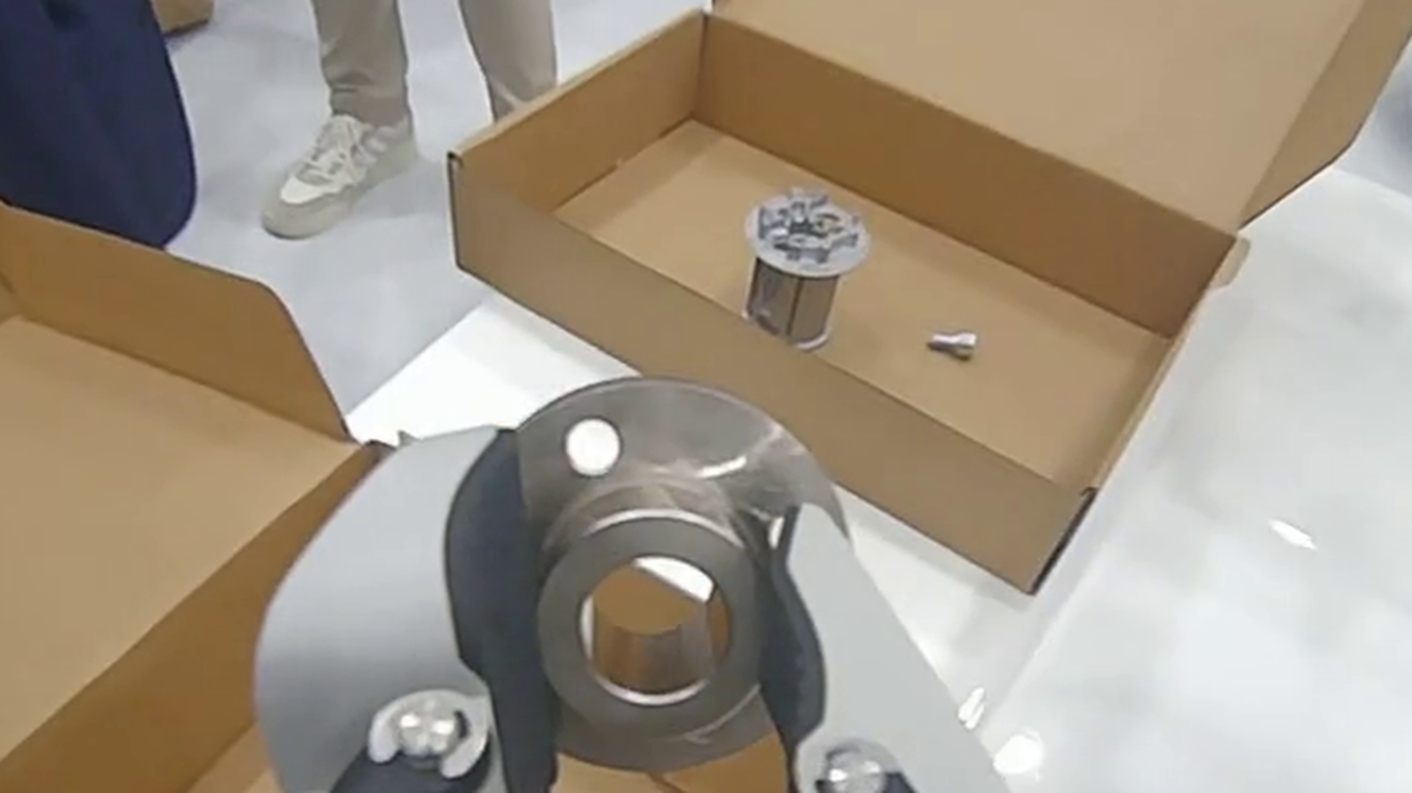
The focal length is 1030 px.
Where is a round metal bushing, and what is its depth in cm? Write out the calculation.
Position in the image: (681, 479)
Opposite edges: (668, 380), (708, 758)
Apparent span = √((708 − 668)² + (758 − 380)²) = 380 px
Actual span ≈ 5.1 cm
Distance = focal length × actual span / apparent span = 1030 × 5.1 / 380 = 13.8 cm
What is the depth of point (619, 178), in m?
0.588
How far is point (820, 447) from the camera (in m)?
0.431
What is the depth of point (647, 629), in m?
0.135
